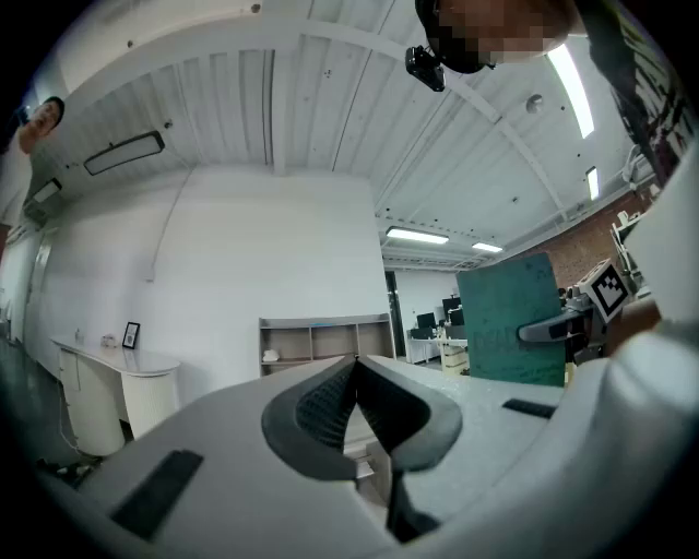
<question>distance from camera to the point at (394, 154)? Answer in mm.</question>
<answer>1494</answer>
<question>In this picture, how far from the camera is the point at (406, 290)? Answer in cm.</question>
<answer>420.5</answer>
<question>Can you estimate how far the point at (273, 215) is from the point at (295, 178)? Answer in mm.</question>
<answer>515</answer>
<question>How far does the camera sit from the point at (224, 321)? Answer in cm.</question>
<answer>92.4</answer>
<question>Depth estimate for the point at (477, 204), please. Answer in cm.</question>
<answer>222.0</answer>
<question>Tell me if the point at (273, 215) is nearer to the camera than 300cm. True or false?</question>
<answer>True.</answer>
